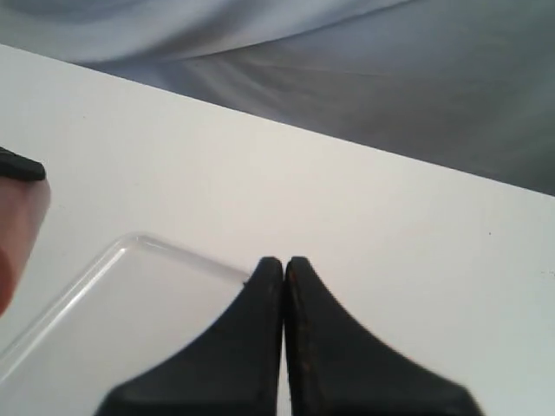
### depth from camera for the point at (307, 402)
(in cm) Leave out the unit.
5.6

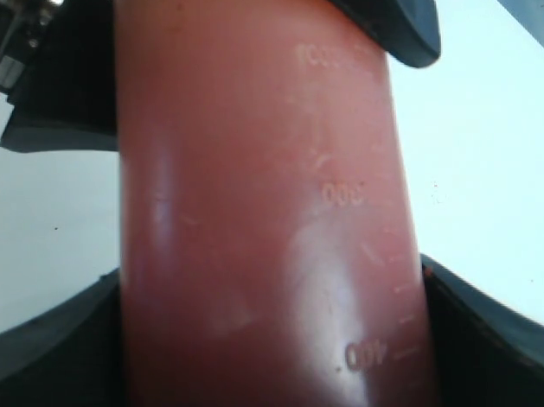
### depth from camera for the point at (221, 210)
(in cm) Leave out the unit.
7.6

